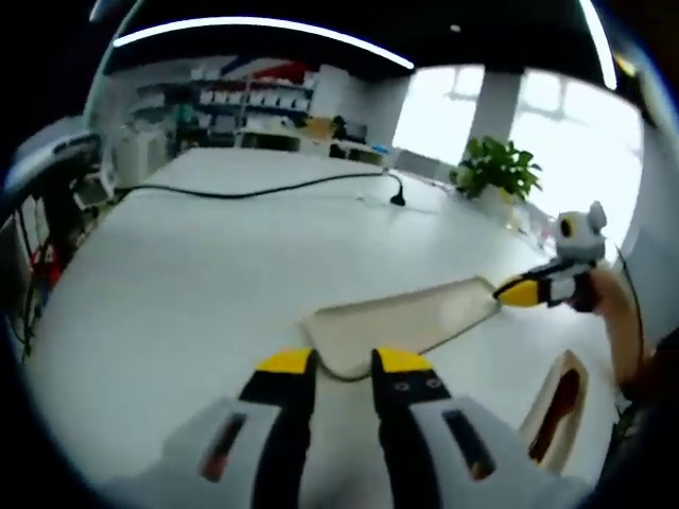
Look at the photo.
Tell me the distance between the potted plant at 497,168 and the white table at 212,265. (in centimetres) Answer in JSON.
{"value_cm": 100.2}
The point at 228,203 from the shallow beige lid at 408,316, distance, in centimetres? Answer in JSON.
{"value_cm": 26.2}
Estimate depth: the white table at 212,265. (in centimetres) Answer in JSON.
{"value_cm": 15.9}
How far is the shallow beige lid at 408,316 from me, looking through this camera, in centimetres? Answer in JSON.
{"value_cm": 16.6}
